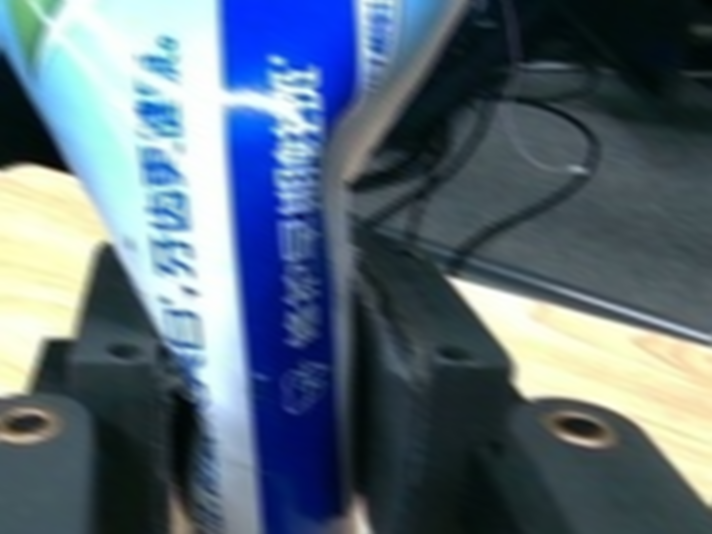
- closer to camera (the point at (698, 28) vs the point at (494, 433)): the point at (494, 433)
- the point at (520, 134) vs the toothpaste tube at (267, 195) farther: the point at (520, 134)
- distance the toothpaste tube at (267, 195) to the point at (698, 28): 217.2 centimeters
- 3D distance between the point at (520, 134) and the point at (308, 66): 175.6 centimeters
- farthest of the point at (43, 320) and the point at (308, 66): the point at (43, 320)
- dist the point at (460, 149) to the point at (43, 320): 139.3 centimeters
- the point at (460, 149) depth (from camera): 176.2 centimeters
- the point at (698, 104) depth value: 180.2 centimeters
